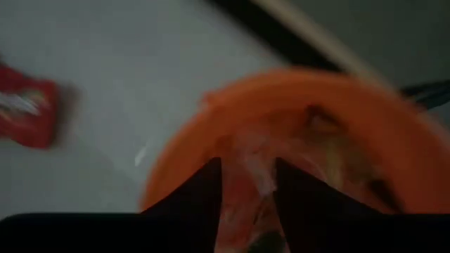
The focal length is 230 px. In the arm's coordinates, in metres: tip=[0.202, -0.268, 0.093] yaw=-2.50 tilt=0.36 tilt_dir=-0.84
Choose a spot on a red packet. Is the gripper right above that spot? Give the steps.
Red packet: at (29, 95)
Going straight down, the gripper lands at: (242, 147)
Offset right in the picture ≈ -0.179 m
Offset up in the picture ≈ 0.045 m
Picture right, in the arm's axes = (cos(yaw), sin(yaw)) = (cos(-2.50), sin(-2.50)) = (-0.801, -0.598)
Picture up, in the arm's axes = (-sin(yaw), cos(yaw)) = (0.598, -0.801)
Move = offset right * picture right + offset up * picture up = -0.179 * (-0.801, -0.598) + 0.045 * (0.598, -0.801) = (0.170, 0.071) m
Target = tip + move = (0.202, -0.268) + (0.170, 0.071) = (0.372, -0.197) m
Length of the move = sqrt(0.170^2 + 0.071^2) = 0.184 m
Lined up (within 0.02 m)? 0.184 >= 0.02, so no
